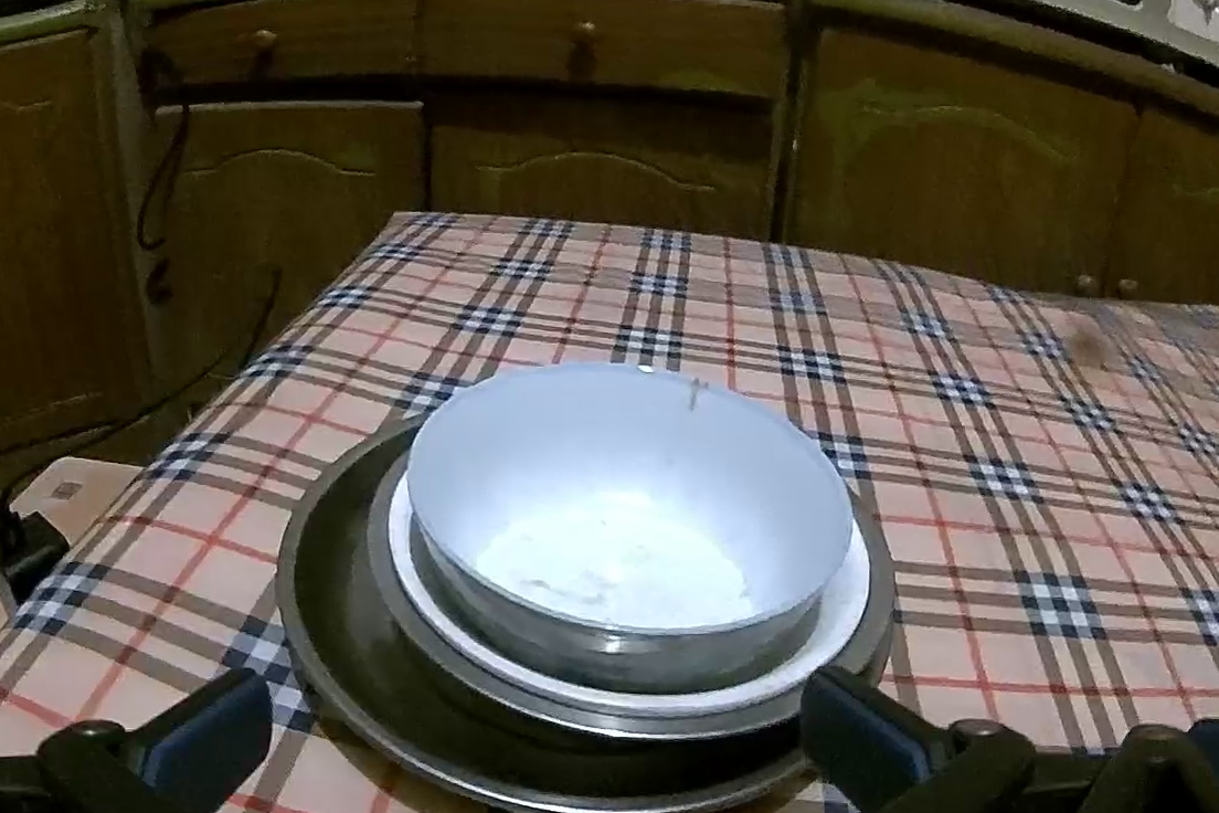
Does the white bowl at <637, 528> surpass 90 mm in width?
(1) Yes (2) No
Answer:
1
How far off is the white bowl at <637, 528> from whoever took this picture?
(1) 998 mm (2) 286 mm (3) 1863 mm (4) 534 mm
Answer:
2
